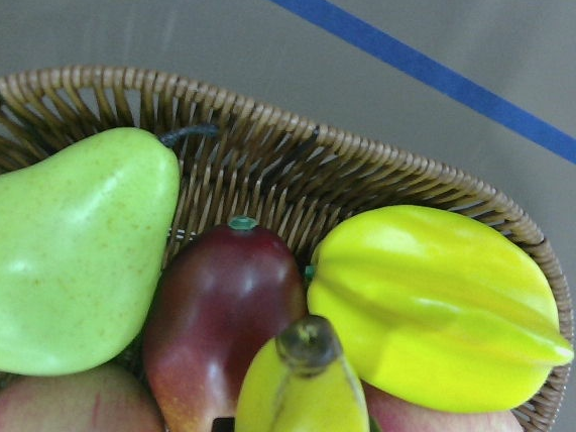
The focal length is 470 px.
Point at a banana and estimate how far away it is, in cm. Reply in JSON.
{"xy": [301, 386], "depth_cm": 11.9}
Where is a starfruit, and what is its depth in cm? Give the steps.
Pixel: (442, 313)
Endpoints: (366, 212), (514, 406)
Size in pixels = √((514 - 366)² + (406 - 212)²) = 244 px
Actual size ≈ 8.7 cm
Distance from the camera = focal length · actual size / size in pixels = 470 · 8.7 / 244 = 16.8 cm
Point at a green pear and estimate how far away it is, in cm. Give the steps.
Pixel: (47, 250)
Endpoints: (54, 154), (54, 373)
Size in pixels = 373 - 154 = 219 px
Actual size ≈ 6.9 cm
Distance from the camera = focal length · actual size / size in pixels = 470 · 6.9 / 219 = 14.8 cm
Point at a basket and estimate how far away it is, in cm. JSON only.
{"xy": [292, 172], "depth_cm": 18.7}
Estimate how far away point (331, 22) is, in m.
0.19
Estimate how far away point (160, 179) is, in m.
0.15
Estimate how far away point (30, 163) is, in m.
0.17
